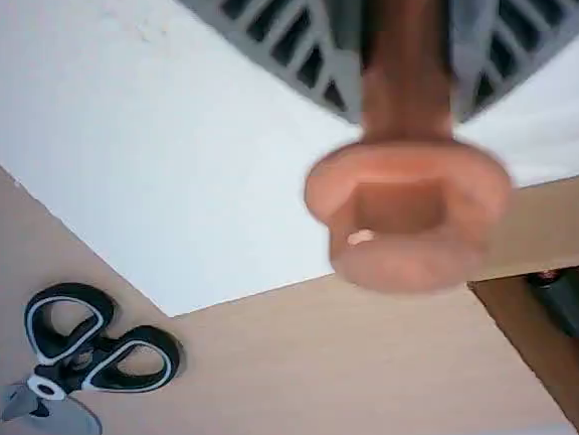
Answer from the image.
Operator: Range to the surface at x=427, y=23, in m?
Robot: That's 0.078 m.
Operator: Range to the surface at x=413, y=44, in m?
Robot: That's 0.078 m.
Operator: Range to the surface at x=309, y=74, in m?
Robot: That's 0.078 m.
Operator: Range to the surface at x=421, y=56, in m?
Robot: That's 0.077 m.
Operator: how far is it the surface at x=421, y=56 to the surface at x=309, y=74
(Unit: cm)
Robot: The distance is about 1.9 cm.
